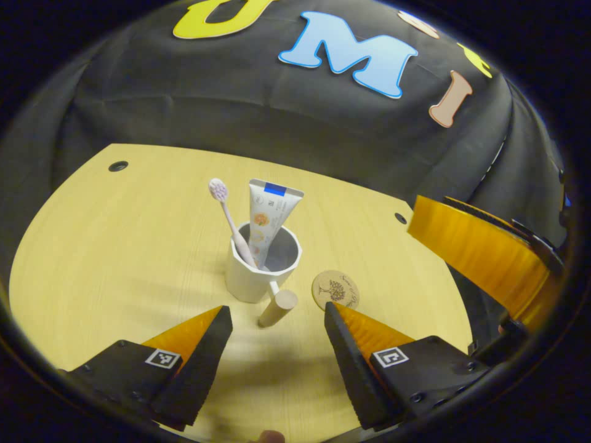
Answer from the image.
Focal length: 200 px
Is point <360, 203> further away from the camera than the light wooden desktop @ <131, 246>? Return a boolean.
true

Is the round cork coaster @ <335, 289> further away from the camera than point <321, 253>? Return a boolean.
false

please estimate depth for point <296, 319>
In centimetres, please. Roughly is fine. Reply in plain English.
From the viewpoint of this photo, point <296, 319> is 27 centimetres away.

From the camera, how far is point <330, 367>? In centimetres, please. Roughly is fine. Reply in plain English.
Point <330, 367> lies at roughly 22 centimetres from the camera.

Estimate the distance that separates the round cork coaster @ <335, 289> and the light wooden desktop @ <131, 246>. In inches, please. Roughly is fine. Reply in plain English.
The estimated distance from the light wooden desktop @ <131, 246> to the round cork coaster @ <335, 289> is 15 inches.

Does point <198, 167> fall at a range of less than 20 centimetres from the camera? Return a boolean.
false

